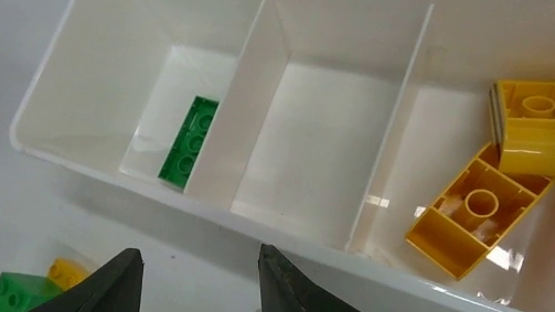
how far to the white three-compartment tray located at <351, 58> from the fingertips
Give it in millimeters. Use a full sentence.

Measured from the fingertips, the white three-compartment tray is 186 mm away.

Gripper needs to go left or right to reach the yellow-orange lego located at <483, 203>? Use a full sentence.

To center on the yellow-orange lego located at <483, 203>, the arm must translate right.

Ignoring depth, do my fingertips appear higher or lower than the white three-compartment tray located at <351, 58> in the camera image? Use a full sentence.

The fingertips are lower in the camera image.

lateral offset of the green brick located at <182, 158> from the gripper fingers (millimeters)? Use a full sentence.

The lateral shift required before the jaws line up with the green brick located at <182, 158> is 16 mm to the left.

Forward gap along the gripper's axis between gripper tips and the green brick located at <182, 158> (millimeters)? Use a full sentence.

Looking down the gripper's axis, the fingertips are behind the green brick located at <182, 158> by 130 mm.

